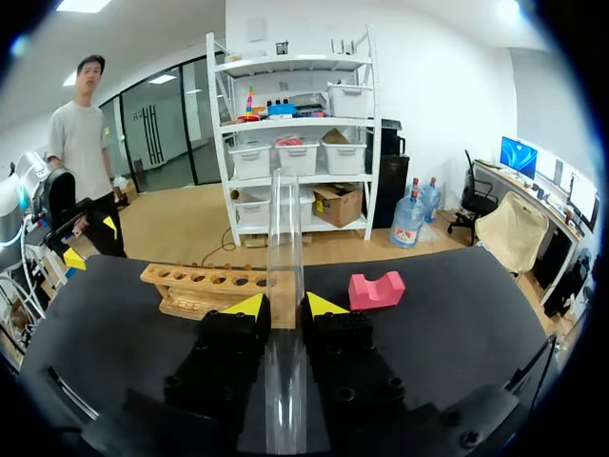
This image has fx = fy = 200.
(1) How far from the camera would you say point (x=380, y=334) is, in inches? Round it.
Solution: Approximately 9 inches.
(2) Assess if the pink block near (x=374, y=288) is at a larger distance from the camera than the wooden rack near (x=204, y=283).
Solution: Yes.
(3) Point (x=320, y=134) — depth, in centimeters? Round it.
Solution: Approximately 165 centimeters.
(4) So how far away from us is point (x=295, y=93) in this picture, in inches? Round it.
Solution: Approximately 60 inches.
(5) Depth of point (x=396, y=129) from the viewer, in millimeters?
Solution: Approximately 1495 millimeters.
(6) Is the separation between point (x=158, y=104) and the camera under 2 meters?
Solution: No.
